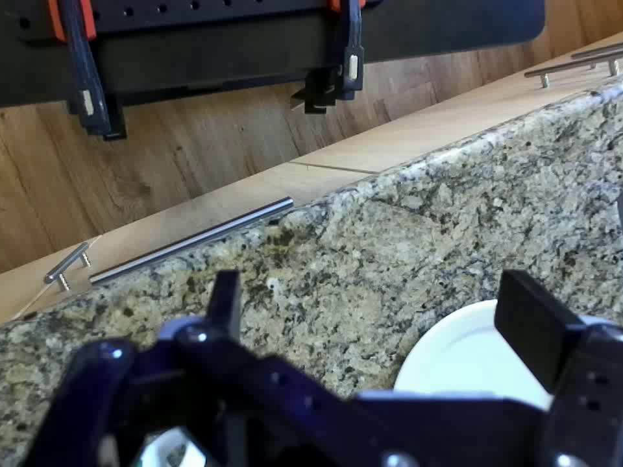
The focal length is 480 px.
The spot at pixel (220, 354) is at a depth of 0.11 m.
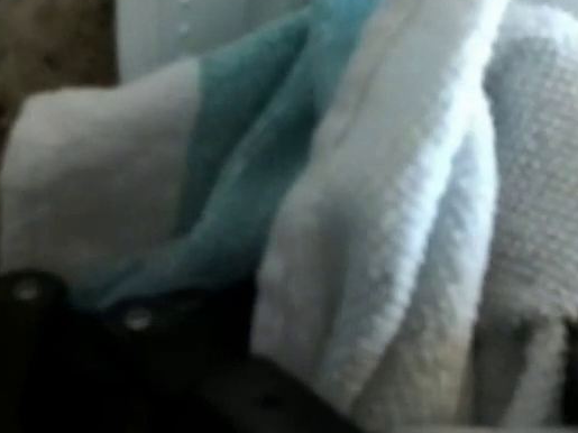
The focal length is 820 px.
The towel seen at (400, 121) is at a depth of 0.10 m.
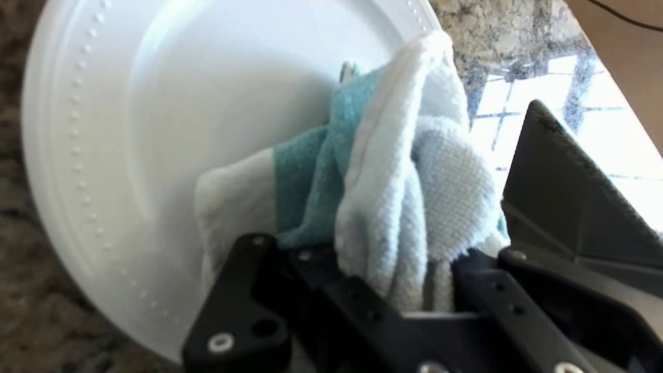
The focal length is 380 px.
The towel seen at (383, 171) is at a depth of 0.10 m.
